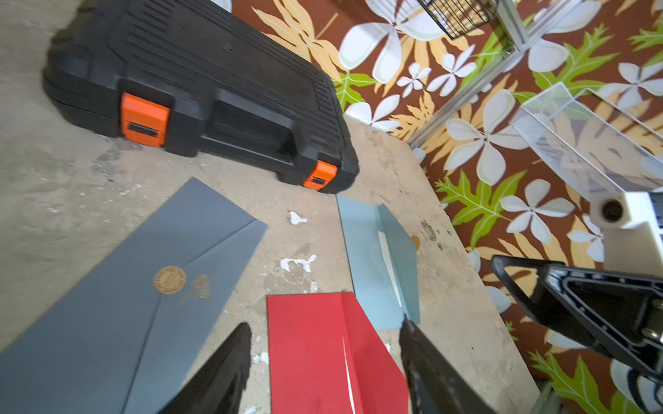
**Closer to the gripper's fingertips: the thin white strip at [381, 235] or the gold seal?
A) the thin white strip
B) the gold seal**
B

**Considering only straight-line distance, is the grey envelope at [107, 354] within 0.45 m of the gripper's fingertips?
A) No
B) Yes**
B

